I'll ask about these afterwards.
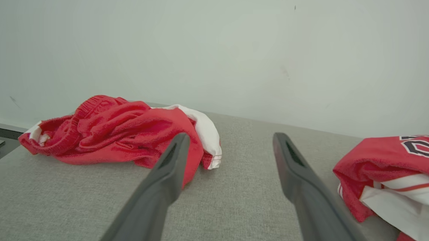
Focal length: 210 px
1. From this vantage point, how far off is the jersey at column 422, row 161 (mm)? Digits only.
179
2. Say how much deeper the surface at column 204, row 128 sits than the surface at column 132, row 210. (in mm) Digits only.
197
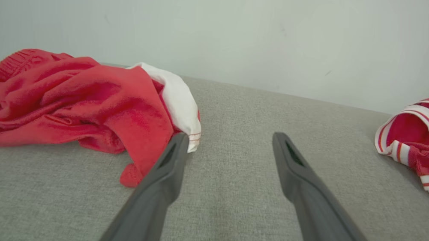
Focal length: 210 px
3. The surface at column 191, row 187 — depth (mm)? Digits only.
174
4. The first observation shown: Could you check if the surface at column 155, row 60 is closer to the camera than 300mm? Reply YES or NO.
NO.
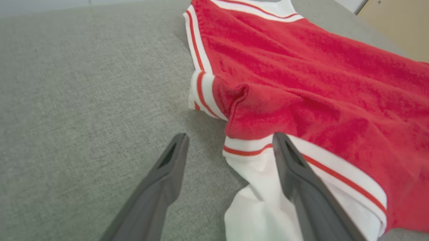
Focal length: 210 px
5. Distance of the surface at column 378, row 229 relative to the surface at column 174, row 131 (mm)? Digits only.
142
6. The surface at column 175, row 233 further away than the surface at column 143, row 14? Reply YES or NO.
NO.
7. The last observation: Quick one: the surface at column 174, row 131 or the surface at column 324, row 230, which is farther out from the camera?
surface at column 174, row 131
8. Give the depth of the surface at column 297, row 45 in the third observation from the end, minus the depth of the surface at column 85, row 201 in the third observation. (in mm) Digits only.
447
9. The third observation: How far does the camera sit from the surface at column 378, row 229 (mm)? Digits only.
115
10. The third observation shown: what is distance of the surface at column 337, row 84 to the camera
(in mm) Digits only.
205
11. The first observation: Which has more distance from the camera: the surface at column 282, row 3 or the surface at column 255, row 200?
surface at column 282, row 3
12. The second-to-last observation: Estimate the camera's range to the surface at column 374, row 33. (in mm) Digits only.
488
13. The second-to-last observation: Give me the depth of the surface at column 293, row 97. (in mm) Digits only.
376
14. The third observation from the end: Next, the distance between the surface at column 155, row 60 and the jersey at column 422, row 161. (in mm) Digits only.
603
